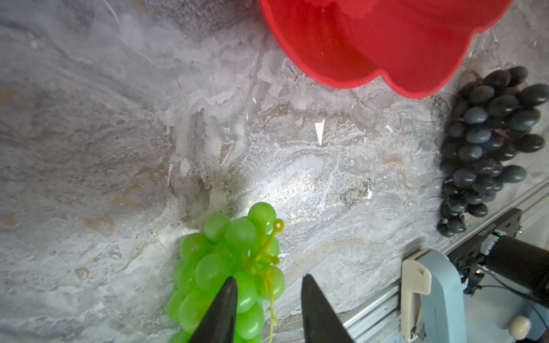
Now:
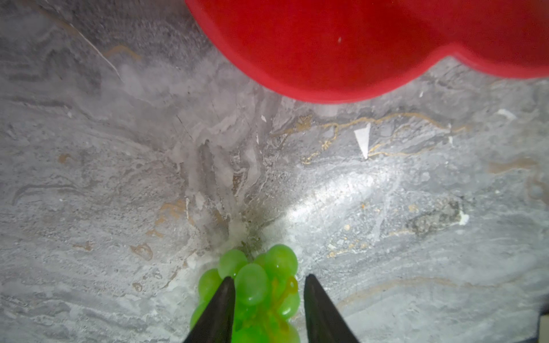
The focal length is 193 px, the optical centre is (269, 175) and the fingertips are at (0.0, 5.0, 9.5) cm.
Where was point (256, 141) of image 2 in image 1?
[246, 117]
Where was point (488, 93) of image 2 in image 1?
[382, 114]
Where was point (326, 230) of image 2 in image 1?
[290, 201]
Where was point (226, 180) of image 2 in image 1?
[214, 149]
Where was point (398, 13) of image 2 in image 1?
[350, 49]
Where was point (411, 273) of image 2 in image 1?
[341, 236]
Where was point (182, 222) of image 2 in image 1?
[160, 190]
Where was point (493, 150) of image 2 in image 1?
[383, 150]
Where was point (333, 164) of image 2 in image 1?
[300, 146]
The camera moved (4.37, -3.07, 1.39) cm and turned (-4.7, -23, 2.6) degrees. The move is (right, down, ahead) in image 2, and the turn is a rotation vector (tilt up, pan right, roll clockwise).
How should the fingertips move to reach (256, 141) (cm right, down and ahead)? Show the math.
In image 1: (246, 117)
Lens distortion: small
Corrected for the turn = (246, 117) rotated by (4.7, 23, -2.6) degrees = (322, 96)
Disparity in x = 322 − 256 = 66 px
Pixels from centre = 322 − 269 = 53 px
Depth = (focal length × move right − pixels from centre × move ahead) ÷ disparity = (193 × 4.37 − 53 × 1.39) ÷ 66 = (843.41 − 73.67) ÷ 66 = 769.74 ÷ 66 = 11.7 cm
Right of the camera ≈ -0.8 cm
Down from the camera ≈ -1.9 cm
Offset = (right, down, depth) − fingertips = (-0.8, -1.9, 11.7) − (0.0, 5.0, 9.5) = (-0.8, -6.9, 2.2) cm
Between the fingers? no
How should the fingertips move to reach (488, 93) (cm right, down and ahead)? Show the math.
In image 1: (382, 114)
Lens distortion: small
Corrected for the turn = (382, 114) rotated by (4.7, 23, -2.6) degrees = (532, 53)
Disparity in x = 532 − 488 = 44 px
Pixels from centre = 532 − 269 = 263 px
Depth = (focal length × move right − pixels from centre × move ahead) ÷ disparity = (193 × 4.37 − 263 × 1.39) ÷ 44 = (843.41 − 365.57) ÷ 44 = 477.84 ÷ 44 = 10.9 cm
Right of the camera ≈ 12.4 cm
Down from the camera ≈ -4.3 cm
Offset = (right, down, depth) − fingertips = (12.4, -4.3, 10.9) − (0.0, 5.0, 9.5) = (12.4, -9.3, 1.4) cm
Between the fingers? no
